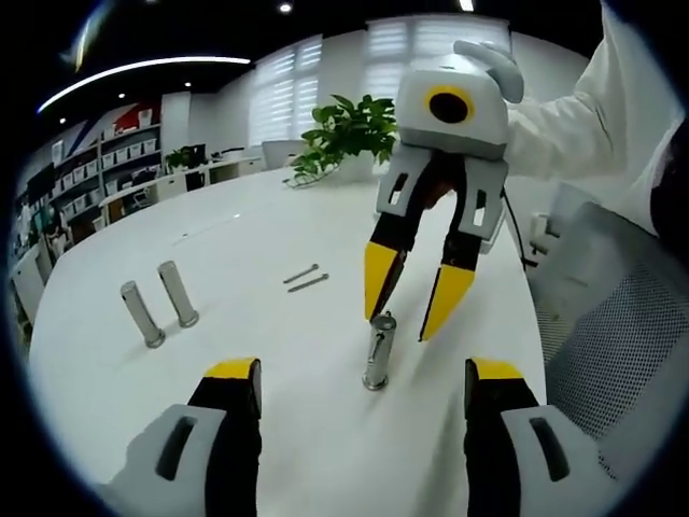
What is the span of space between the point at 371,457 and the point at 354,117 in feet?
3.042

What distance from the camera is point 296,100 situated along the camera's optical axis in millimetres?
2599

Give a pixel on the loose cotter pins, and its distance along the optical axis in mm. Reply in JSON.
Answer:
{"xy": [308, 284], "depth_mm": 252}

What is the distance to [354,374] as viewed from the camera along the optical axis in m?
0.158

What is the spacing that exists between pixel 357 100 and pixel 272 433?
115.56 inches

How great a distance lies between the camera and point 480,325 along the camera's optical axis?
20.5cm

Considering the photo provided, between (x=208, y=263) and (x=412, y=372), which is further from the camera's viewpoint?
(x=208, y=263)

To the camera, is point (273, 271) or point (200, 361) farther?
point (273, 271)

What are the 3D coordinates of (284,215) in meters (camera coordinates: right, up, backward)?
(-0.157, 0.099, -0.458)

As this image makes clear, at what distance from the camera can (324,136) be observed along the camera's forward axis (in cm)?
72.9

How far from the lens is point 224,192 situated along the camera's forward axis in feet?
2.287

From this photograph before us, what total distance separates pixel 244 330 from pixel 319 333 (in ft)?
0.231

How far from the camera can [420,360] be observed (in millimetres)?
170

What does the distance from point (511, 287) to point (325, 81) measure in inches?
126.49

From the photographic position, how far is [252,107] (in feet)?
9.901

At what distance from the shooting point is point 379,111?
72.1cm

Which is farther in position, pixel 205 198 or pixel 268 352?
pixel 205 198

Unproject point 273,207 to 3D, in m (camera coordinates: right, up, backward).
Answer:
(-0.206, 0.135, -0.516)
